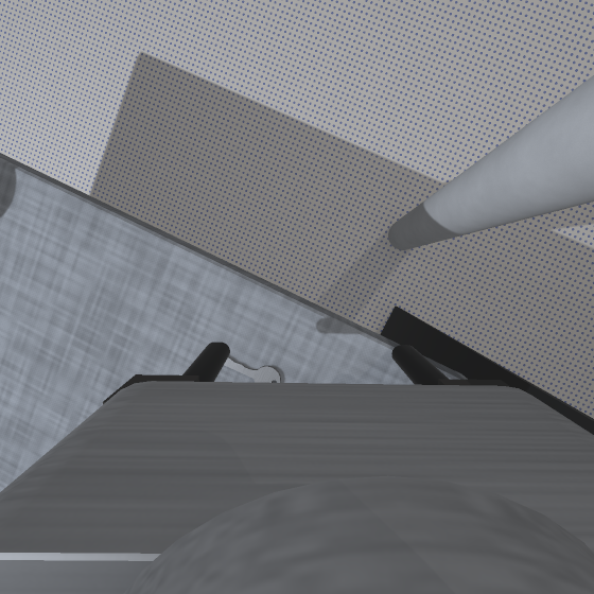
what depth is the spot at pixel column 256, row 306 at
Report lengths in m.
0.204 meters

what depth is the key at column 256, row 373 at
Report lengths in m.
0.206 meters

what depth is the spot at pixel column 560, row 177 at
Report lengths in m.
0.231 meters

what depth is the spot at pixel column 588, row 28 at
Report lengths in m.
0.775 meters

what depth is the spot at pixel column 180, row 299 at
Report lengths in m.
0.210 meters

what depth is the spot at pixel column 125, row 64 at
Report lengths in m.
0.928 meters

